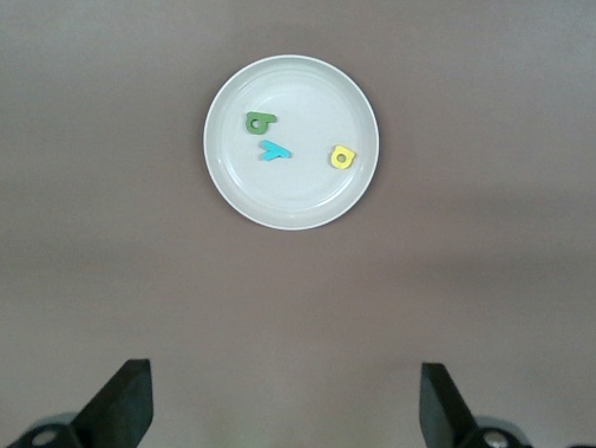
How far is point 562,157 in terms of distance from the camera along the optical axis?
1.741 ft

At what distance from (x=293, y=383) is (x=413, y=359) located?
168 mm

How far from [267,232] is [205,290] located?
11.4cm

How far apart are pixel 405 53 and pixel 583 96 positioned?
217 mm

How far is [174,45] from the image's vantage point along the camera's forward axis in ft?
1.680

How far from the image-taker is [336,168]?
0.540 m

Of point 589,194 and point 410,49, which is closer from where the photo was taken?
point 410,49

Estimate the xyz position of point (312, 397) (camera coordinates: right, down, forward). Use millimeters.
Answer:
(20, 241, 643)

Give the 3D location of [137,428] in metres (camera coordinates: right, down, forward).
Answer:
(-0.049, 0.062, 0.143)

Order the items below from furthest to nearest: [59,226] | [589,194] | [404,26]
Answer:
[59,226] → [589,194] → [404,26]

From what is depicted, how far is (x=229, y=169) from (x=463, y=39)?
306 millimetres

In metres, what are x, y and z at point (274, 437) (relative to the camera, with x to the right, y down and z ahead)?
(-0.033, 0.306, 0.666)

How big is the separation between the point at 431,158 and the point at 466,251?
12.9cm

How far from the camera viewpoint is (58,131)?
1.793 feet

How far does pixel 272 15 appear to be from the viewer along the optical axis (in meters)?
0.498

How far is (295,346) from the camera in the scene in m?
0.620

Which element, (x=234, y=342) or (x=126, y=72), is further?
(x=234, y=342)

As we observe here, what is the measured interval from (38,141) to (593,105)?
2.157ft

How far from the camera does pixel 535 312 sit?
59.1cm

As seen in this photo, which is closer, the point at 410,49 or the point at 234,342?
the point at 410,49

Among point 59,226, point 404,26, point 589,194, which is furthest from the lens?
point 59,226

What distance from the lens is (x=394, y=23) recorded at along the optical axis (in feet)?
1.623

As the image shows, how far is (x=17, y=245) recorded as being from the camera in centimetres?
59.2
